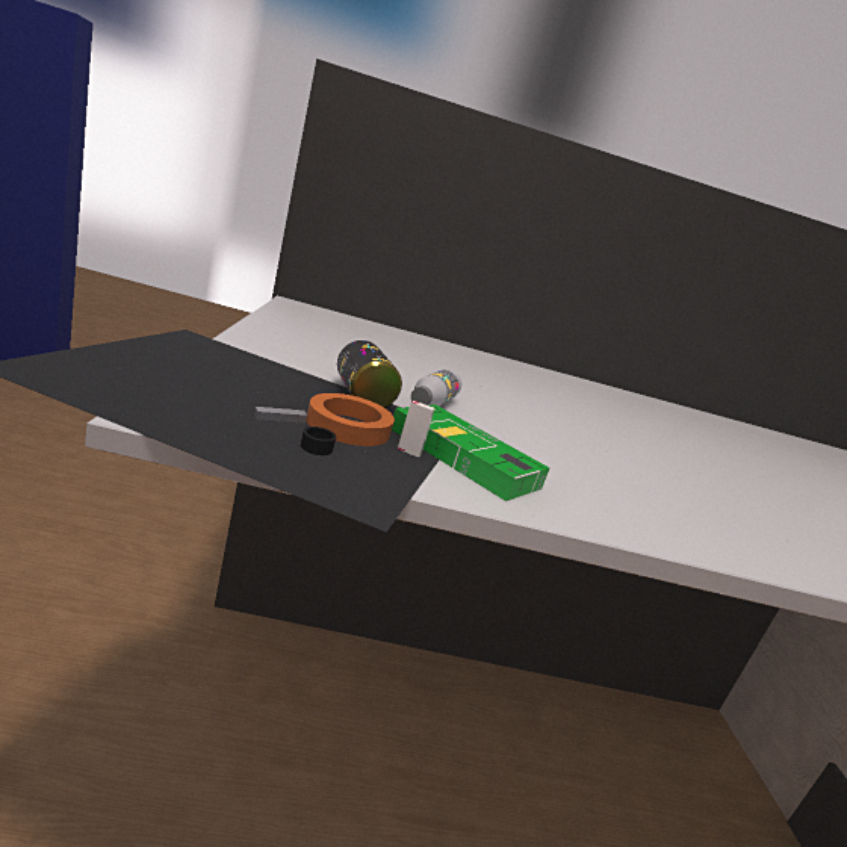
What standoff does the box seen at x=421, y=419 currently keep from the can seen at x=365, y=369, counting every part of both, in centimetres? 11.3 cm
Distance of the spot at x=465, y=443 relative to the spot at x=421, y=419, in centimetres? 6.3 cm
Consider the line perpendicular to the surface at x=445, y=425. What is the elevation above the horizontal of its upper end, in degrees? 89 degrees
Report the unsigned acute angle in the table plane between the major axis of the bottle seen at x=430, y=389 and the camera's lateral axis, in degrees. 68 degrees
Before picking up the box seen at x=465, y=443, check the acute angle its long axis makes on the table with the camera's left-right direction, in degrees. 42 degrees
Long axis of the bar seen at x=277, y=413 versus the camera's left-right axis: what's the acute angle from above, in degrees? 27 degrees
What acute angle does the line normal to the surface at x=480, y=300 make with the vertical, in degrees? 90 degrees
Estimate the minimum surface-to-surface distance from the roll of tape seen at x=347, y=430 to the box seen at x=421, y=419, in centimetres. 1.9 cm
